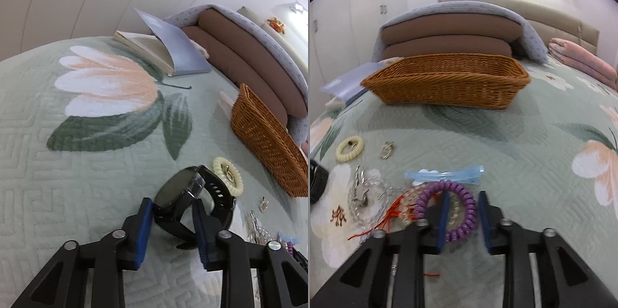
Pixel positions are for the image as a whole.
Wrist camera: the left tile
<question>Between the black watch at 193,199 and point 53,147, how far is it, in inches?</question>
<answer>4.3</answer>
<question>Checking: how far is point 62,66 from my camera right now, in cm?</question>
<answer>16.4</answer>
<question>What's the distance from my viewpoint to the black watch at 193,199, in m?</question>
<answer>0.101</answer>
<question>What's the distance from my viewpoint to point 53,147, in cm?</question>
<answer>11.1</answer>
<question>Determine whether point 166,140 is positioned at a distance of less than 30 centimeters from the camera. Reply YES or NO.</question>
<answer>YES</answer>
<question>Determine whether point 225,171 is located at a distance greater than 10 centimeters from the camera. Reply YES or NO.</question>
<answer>YES</answer>
